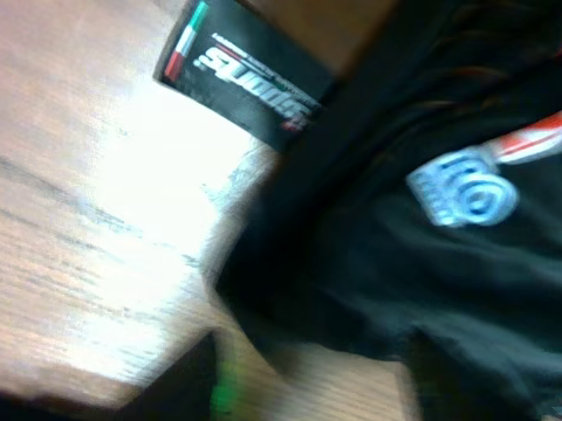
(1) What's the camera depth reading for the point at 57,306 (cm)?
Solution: 17
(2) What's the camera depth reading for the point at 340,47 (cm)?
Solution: 11
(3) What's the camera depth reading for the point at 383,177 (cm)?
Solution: 12
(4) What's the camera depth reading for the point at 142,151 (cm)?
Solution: 13
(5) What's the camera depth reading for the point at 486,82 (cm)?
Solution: 10
